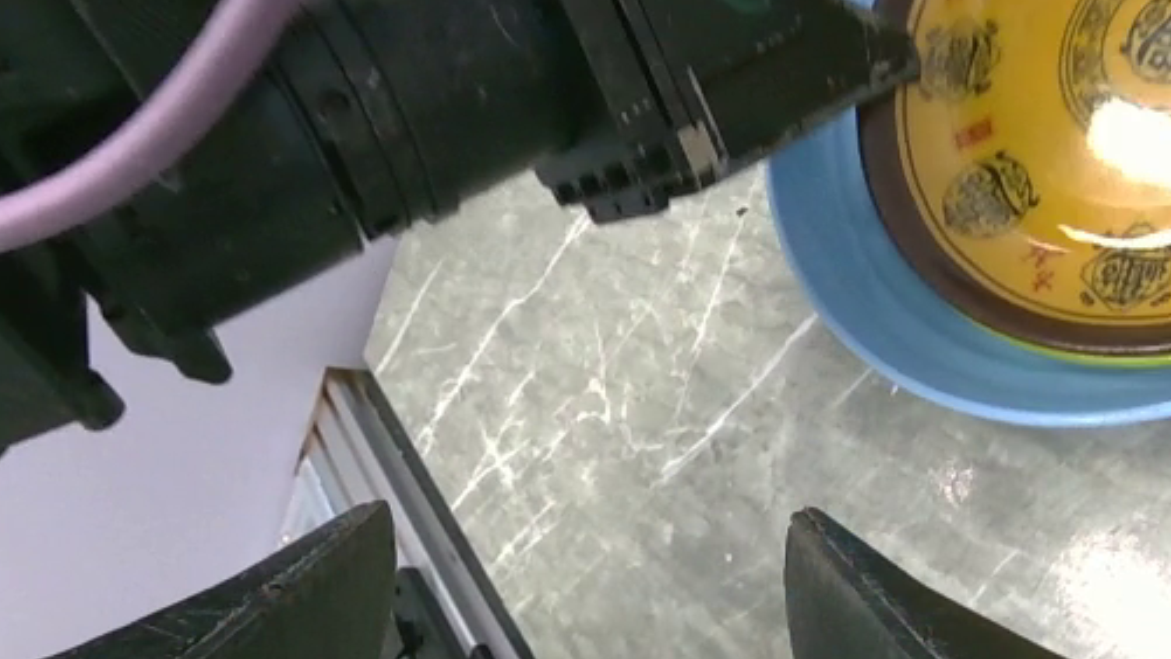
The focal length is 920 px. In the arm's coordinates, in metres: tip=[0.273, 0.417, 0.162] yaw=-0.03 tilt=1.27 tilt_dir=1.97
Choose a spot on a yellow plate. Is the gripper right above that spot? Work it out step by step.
Yellow plate: at (1160, 71)
Spot straight below the gripper: (1064, 549)
Gap right in the picture ≈ 0.042 m
Gap up in the picture ≈ 0.108 m
Picture right, in the arm's axes = (cos(yaw), sin(yaw)) = (cos(-0.03), sin(-0.03)) = (1.000, -0.030)
Picture up, in the arm's axes = (-sin(yaw), cos(yaw)) = (0.030, 1.000)
Move = gap right × picture right + gap up × picture up = 0.042 × (1.000, -0.030) + 0.108 × (0.030, 1.000) = (0.045, 0.107) m
Goal = tip + move = (0.273, 0.417) + (0.045, 0.107) = (0.318, 0.524) m
Distance to move = √(0.045² + 0.107²) = 0.116 m
Lined up (within 0.02 m)? 0.116 ≥ 0.02, so no
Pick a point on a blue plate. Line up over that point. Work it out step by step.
Blue plate: at (973, 340)
Spot straight below the gripper: (1064, 549)
Gap right in the picture ≈ -0.012 m
Gap up in the picture ≈ 0.056 m
Picture right, in the arm's axes = (cos(yaw), sin(yaw)) = (cos(-0.03), sin(-0.03)) = (1.000, -0.030)
Picture up, in the arm's axes = (-sin(yaw), cos(yaw)) = (0.030, 1.000)
Move = gap right × picture right + gap up × picture up = -0.012 × (1.000, -0.030) + 0.056 × (0.030, 1.000) = (-0.010, 0.056) m
Goal = tip + move = (0.273, 0.417) + (-0.010, 0.056) = (0.263, 0.473) m
Distance to move = √((-0.010)² + 0.056²) = 0.057 m
Lined up before moving (within 0.02 m)? 0.057 ≥ 0.02, so no
